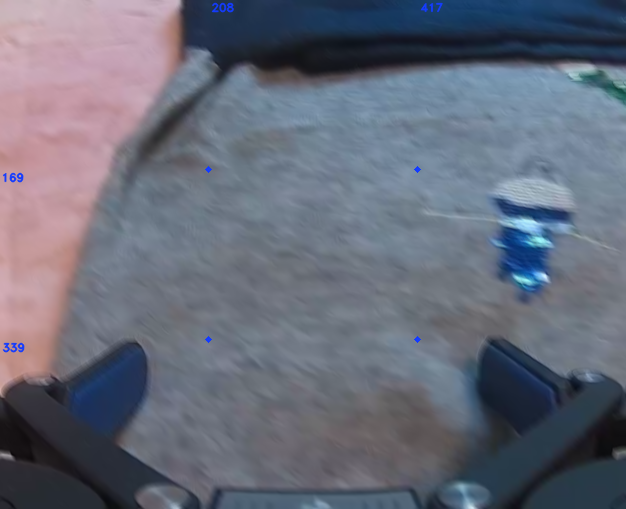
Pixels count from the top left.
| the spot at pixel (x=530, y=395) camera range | 106 mm. |
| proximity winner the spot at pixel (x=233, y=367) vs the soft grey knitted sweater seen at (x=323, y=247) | The spot at pixel (x=233, y=367). |
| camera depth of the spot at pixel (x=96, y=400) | 105 mm. |
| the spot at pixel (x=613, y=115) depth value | 238 mm. |
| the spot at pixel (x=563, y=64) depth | 281 mm. |
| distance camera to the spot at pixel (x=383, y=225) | 186 mm. |
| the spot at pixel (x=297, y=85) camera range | 263 mm. |
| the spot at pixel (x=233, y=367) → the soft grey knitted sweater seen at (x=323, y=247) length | 55 mm. |
